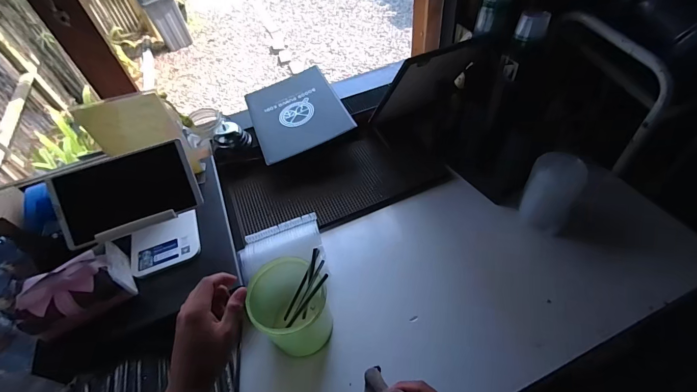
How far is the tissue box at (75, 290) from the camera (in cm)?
53.9
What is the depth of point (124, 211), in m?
0.517
